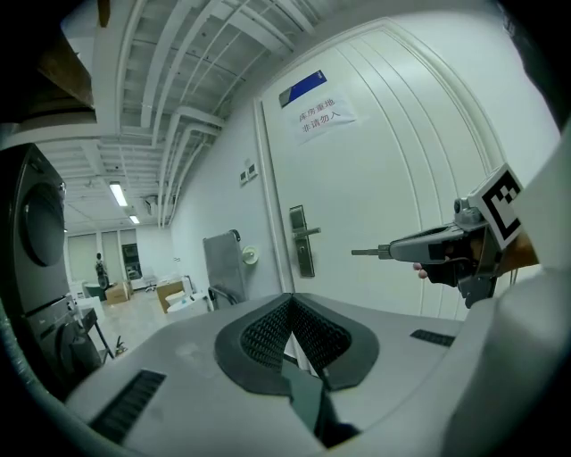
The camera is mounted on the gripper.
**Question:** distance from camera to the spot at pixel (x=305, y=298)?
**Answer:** 0.094 metres.

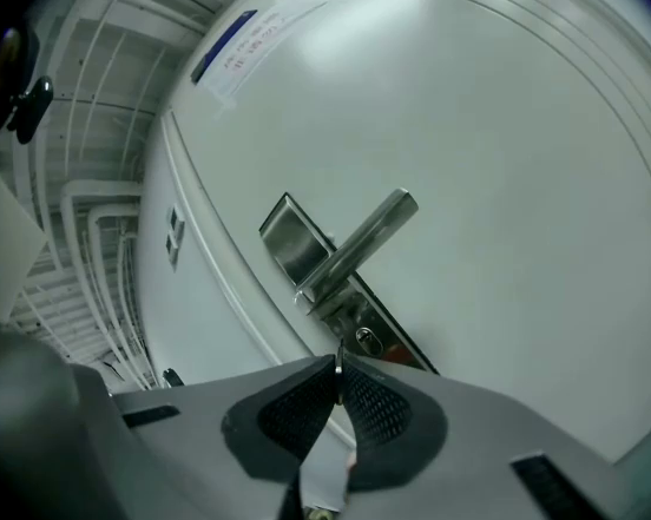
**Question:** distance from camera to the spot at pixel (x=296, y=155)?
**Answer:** 0.208 metres.

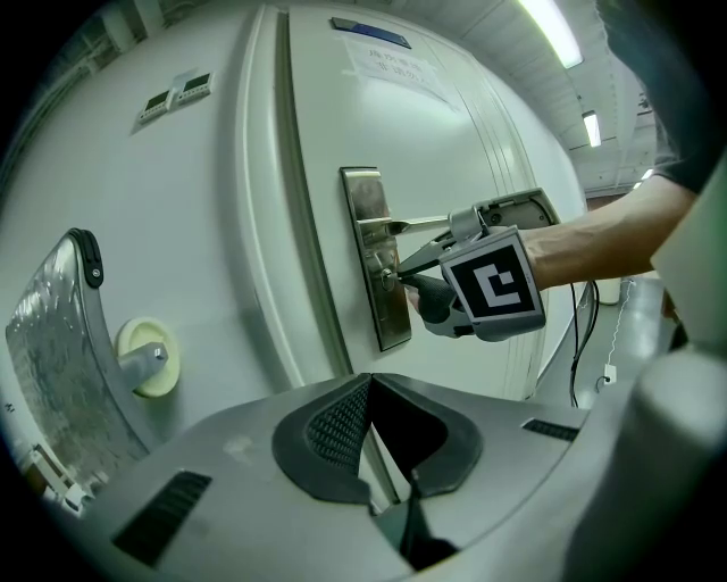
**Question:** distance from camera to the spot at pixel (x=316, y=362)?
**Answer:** 0.268 metres.

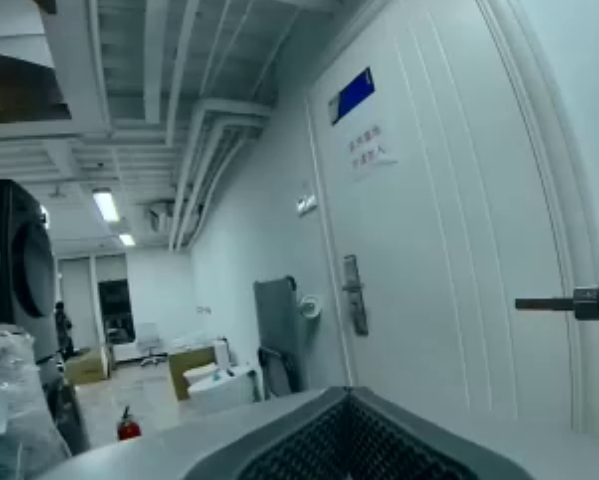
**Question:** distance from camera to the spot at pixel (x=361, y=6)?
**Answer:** 1.058 metres.

